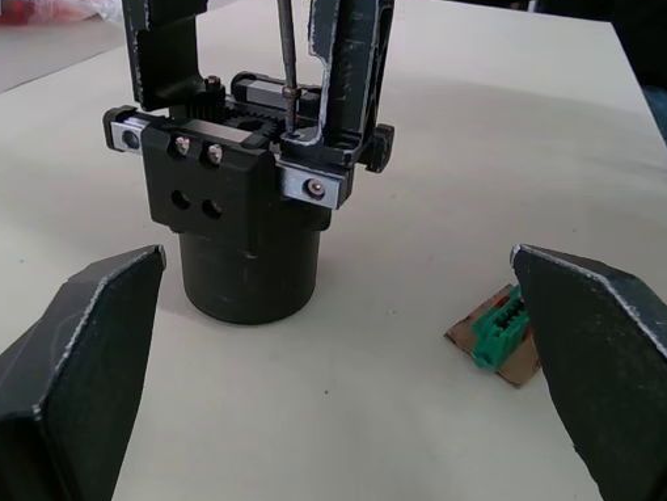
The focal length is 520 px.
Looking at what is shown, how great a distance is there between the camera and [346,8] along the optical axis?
0.12m

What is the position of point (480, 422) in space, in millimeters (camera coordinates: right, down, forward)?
(41, 48, 150)

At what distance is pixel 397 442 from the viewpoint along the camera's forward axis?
0.467 ft

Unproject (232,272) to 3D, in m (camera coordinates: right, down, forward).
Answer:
(-0.031, 0.006, 0.155)

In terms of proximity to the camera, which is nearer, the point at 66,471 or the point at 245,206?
the point at 66,471

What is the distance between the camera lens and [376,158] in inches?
5.81

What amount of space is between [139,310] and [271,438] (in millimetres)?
69

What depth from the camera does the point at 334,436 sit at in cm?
14.2

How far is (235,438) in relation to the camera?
0.14m

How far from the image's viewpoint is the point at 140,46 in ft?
0.45

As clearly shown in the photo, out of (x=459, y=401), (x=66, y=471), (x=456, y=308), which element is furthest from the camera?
(x=456, y=308)

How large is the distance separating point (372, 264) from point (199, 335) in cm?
7.2

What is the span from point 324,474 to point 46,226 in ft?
0.48

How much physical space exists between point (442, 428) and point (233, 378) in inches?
2.42

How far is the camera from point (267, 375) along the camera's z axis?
157mm

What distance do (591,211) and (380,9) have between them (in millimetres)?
175

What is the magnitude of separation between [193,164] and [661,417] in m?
0.11

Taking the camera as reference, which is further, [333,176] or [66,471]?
[333,176]

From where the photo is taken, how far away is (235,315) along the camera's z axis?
167mm

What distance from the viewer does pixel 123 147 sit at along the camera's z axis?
0.15 meters

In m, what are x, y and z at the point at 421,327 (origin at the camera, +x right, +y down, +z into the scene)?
(0.030, 0.026, 0.179)

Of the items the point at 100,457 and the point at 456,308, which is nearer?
the point at 100,457

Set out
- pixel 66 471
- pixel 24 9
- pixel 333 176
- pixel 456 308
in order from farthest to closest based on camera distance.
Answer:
pixel 24 9 > pixel 456 308 > pixel 333 176 > pixel 66 471
